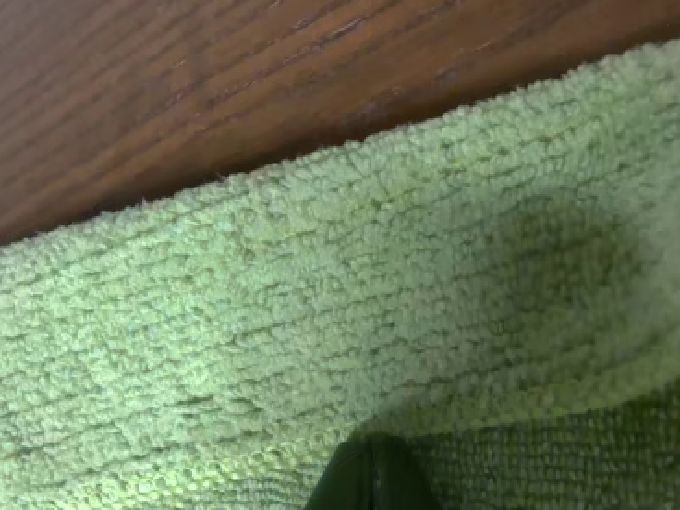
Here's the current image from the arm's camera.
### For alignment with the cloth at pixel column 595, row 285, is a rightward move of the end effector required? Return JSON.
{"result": true}

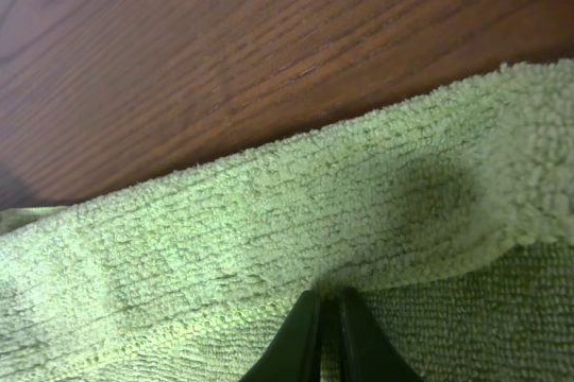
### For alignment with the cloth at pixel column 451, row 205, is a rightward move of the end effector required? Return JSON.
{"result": true}

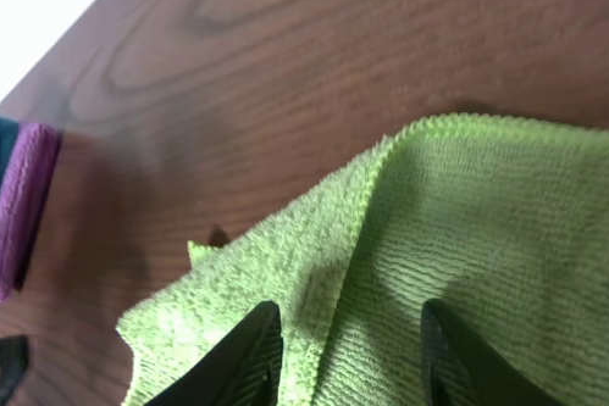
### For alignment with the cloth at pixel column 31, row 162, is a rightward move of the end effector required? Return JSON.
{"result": false}

